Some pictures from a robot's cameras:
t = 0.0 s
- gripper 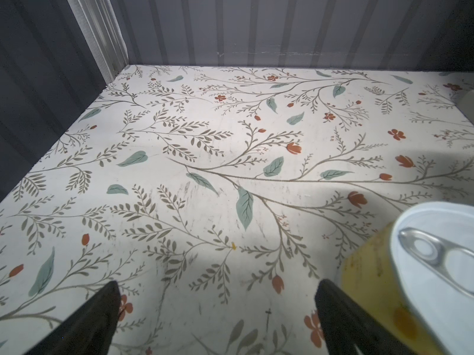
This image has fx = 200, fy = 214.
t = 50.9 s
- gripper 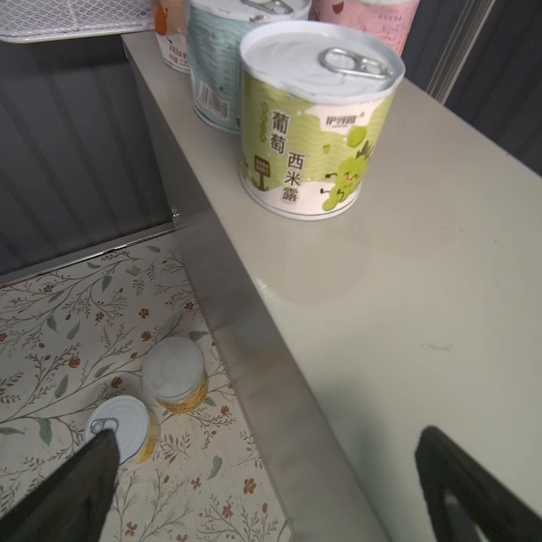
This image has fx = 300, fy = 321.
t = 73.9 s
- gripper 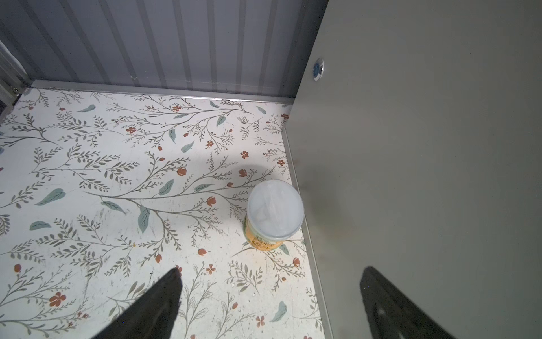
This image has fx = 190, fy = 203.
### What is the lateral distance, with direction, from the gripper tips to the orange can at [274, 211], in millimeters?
My estimate is 6 mm to the right.

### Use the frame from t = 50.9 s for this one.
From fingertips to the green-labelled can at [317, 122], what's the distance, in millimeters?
115 mm, roughly.

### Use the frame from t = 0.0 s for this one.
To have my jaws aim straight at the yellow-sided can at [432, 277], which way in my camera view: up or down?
Go up to aim at the yellow-sided can at [432, 277].

